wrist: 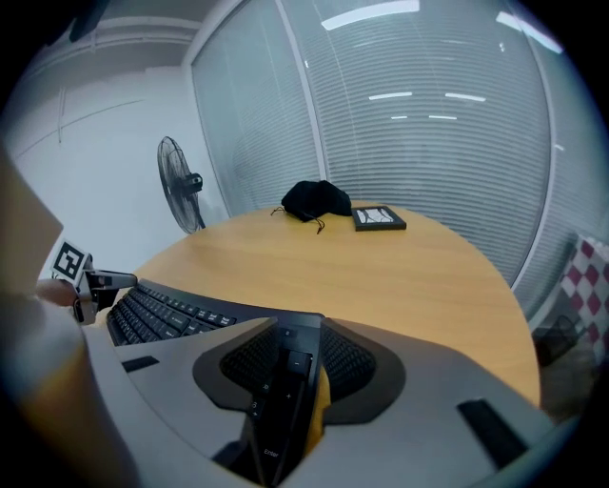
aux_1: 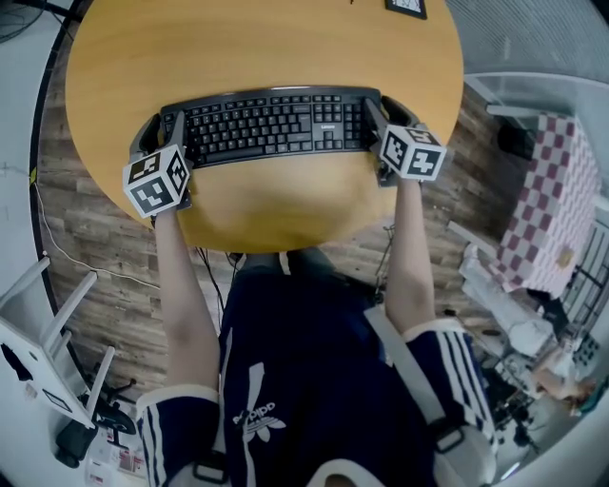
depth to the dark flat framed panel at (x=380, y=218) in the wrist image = 30.6 cm
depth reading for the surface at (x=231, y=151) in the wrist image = 89.1 cm
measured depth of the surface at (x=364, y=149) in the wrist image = 51.8 cm
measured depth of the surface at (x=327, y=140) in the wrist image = 57.1 cm
